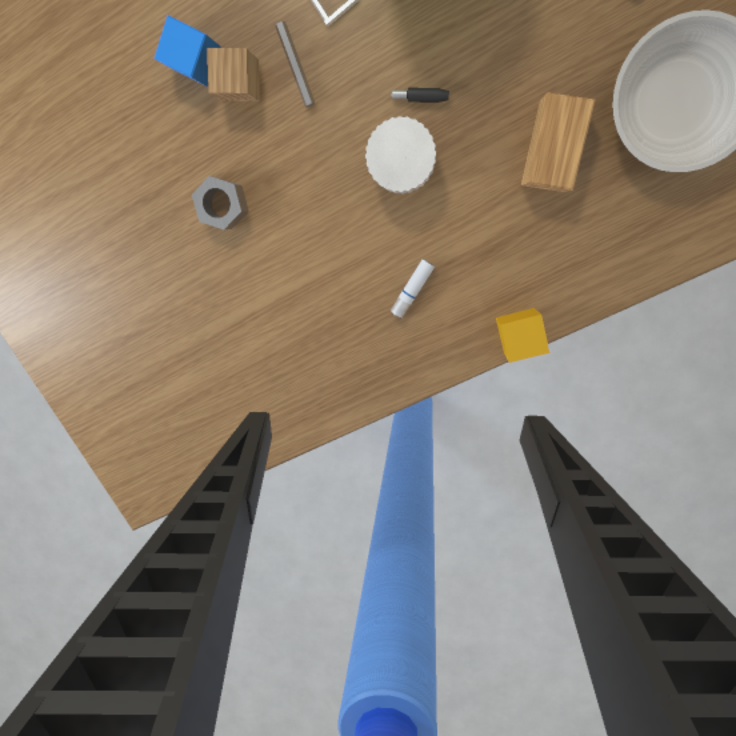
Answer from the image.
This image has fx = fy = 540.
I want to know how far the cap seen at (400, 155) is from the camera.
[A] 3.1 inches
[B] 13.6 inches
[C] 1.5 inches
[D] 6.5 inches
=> [B] 13.6 inches
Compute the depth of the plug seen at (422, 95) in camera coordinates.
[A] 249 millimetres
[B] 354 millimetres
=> [B] 354 millimetres
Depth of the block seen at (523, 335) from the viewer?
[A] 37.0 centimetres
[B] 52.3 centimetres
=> [A] 37.0 centimetres
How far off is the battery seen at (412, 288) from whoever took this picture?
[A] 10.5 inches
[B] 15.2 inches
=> [B] 15.2 inches
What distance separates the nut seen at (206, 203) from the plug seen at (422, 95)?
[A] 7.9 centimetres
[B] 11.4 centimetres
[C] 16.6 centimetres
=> [C] 16.6 centimetres
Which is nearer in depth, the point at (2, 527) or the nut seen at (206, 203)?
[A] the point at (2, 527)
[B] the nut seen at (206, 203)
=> [B] the nut seen at (206, 203)
